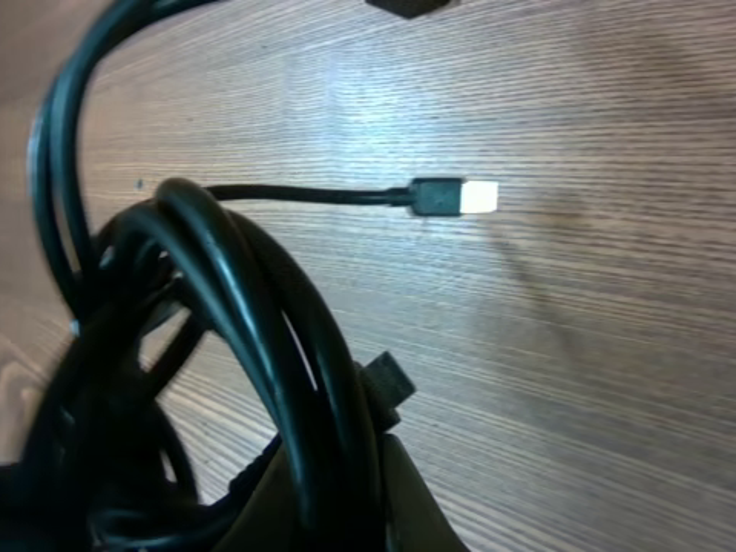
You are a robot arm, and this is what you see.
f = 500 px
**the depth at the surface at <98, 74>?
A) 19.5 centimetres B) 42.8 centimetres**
B

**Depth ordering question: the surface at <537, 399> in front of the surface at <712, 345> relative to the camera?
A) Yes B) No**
B

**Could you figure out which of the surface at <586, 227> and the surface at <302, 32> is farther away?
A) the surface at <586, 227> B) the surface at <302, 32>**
B

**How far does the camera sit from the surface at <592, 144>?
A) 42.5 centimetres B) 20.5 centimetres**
B

